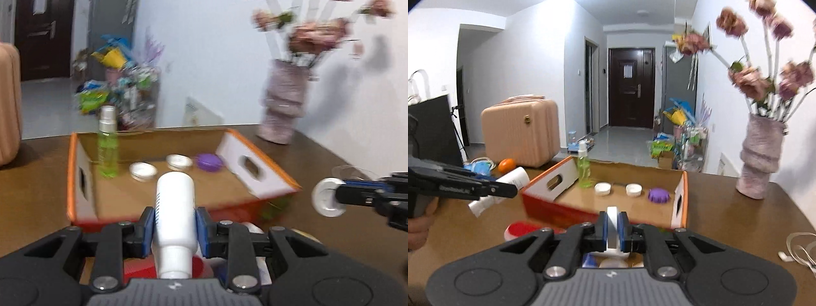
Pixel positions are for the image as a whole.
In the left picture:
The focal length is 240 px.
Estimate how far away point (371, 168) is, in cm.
55.9
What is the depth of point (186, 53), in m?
1.600
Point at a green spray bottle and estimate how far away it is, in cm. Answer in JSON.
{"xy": [108, 148], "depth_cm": 39.4}
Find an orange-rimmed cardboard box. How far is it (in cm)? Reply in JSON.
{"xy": [257, 177], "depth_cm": 43.4}
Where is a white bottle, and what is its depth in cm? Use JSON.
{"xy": [174, 211], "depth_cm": 13.4}
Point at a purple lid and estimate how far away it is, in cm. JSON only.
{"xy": [209, 162], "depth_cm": 48.2}
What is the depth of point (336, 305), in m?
0.040
